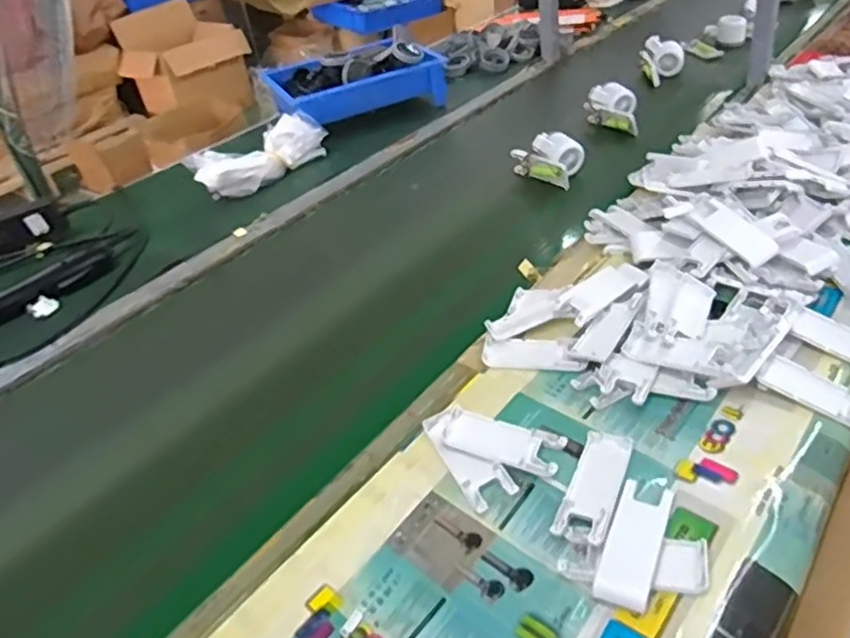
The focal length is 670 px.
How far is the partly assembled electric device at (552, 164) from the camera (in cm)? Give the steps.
Endpoints: (512, 150), (578, 171)
True size ≈ 10.7 cm
Size in the image = √((578 - 512)² + (171 - 150)²) = 69 px
Distance = focal length × true size / size in the image = 670 × 10.7 / 69 = 103.9 cm
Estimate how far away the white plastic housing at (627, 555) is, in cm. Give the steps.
Endpoints: (636, 481), (606, 603)
True size ≈ 9.4 cm
Size in the image = √((636 - 606)² + (603 - 481)²) = 126 px
Distance = focal length × true size / size in the image = 670 × 9.4 / 126 = 50.0 cm
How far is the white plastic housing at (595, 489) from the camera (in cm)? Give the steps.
Endpoints: (616, 436), (573, 543)
True size ≈ 9.4 cm
Size in the image = √((616 - 573)² + (543 - 436)²) = 115 px
Distance = focal length × true size / size in the image = 670 × 9.4 / 115 = 54.8 cm
